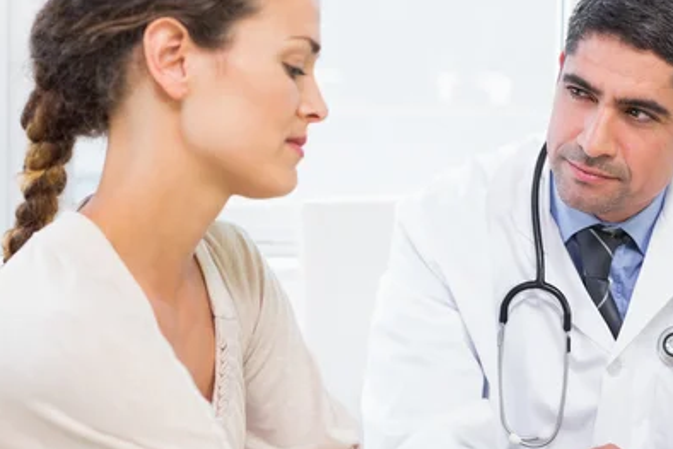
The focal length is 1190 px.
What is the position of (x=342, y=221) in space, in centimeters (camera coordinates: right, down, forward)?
(1, -1, 183)

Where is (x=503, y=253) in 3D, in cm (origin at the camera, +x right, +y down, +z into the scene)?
(24, 4, 170)

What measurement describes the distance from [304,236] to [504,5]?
3.77 feet

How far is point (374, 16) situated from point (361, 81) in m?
0.15

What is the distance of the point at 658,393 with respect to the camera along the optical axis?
5.29ft

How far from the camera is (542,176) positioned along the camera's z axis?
1778 millimetres

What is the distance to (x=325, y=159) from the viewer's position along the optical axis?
273cm

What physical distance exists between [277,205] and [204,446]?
1.78m

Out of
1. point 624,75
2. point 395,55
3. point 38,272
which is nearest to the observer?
point 38,272

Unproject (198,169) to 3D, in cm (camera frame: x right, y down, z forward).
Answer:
(-12, -5, 102)

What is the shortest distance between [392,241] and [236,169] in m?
0.84

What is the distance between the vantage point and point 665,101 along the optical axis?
167 cm

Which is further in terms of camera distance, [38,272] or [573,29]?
[573,29]

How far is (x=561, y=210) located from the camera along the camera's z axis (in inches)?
68.2

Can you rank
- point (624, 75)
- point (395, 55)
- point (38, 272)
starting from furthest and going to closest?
point (395, 55)
point (624, 75)
point (38, 272)

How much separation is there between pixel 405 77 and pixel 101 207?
177 centimetres

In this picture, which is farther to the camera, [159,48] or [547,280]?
[547,280]

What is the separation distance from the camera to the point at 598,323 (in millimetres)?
1635

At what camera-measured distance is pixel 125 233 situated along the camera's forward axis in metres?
1.02

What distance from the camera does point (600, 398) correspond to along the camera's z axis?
63.7 inches

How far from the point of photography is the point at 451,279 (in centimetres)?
167

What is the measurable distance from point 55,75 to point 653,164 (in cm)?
94

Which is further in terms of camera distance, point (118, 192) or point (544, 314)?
point (544, 314)
